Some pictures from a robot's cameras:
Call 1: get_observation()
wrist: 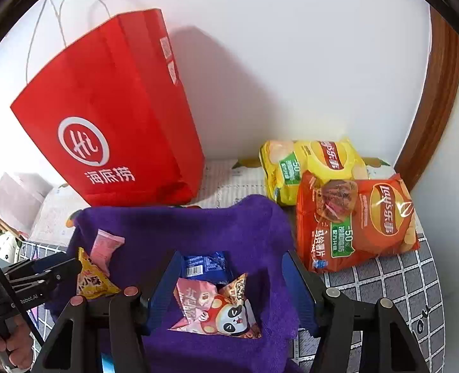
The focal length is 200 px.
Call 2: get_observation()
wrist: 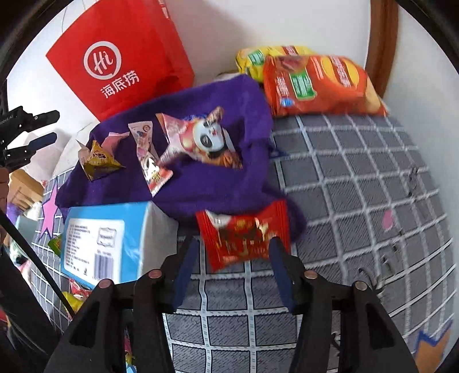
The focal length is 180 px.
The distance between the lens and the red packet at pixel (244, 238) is 132 millimeters.
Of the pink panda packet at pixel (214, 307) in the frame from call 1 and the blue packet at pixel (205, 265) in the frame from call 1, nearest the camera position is the pink panda packet.
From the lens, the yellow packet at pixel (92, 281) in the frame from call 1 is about 182 millimeters away.
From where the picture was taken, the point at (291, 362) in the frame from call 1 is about 135 millimeters away.
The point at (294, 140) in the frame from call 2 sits 197 millimeters from the camera.
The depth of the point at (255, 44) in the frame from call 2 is 278 millimeters.
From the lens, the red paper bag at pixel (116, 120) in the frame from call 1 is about 171 millimeters away.
